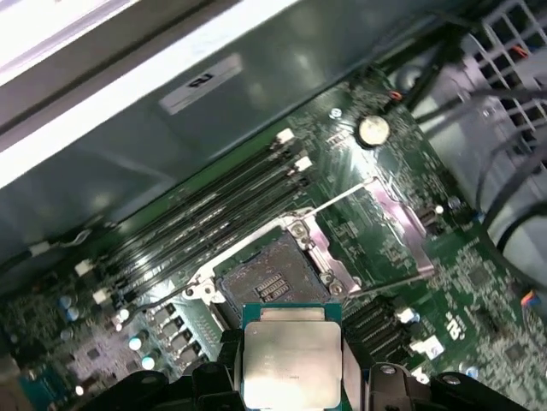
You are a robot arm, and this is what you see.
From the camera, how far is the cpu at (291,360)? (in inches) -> 6in
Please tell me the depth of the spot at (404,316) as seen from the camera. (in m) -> 0.21m
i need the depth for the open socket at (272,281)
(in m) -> 0.22m
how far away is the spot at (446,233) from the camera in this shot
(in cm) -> 23cm
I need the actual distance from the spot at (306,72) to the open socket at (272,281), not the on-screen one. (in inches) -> 5in
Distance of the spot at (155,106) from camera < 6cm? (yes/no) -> No
